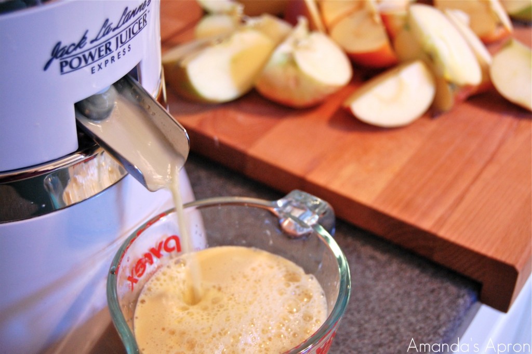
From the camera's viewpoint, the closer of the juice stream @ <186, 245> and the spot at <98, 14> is the spot at <98, 14>.
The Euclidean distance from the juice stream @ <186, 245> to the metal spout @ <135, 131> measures 6.6 centimeters.
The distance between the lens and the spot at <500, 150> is 54.8 centimeters.
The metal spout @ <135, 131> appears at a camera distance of 37.3 centimeters.
